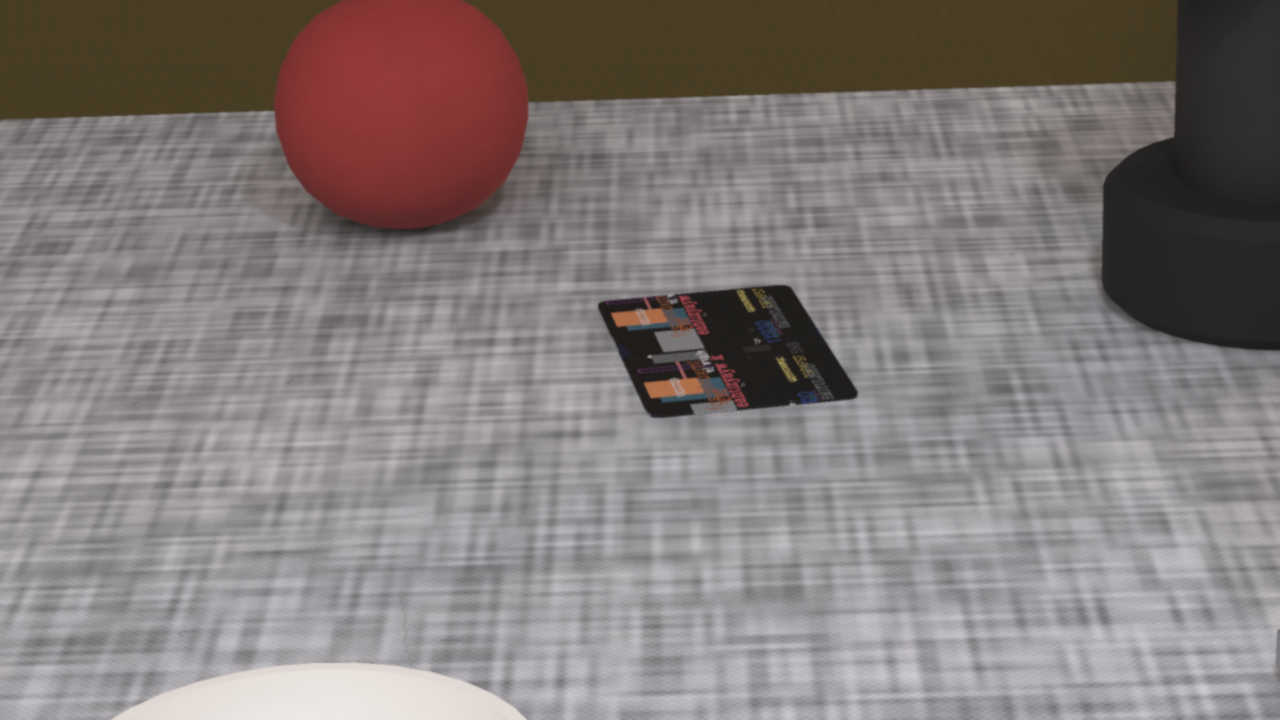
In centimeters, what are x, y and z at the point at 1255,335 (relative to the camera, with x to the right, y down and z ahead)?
(15.8, -0.6, 81.5)

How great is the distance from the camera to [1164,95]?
1036 millimetres

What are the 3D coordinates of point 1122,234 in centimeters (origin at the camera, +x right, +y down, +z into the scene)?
(12.7, -3.3, 83.5)

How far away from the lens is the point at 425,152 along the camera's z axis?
900mm

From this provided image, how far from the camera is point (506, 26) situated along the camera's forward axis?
1.35 m

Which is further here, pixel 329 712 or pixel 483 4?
pixel 483 4

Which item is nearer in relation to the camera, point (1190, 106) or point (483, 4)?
point (1190, 106)

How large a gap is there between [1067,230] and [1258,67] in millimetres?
117

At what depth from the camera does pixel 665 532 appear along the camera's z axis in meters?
0.73

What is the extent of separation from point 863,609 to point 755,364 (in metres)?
0.15

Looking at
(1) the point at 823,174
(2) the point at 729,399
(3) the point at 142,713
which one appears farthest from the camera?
(1) the point at 823,174

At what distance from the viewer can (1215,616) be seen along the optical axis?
0.68 meters

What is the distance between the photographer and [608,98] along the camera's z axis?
1.36 m

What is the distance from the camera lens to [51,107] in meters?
1.36

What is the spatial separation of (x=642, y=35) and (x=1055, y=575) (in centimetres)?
68.6

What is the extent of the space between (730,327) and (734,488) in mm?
106

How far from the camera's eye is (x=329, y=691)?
625mm
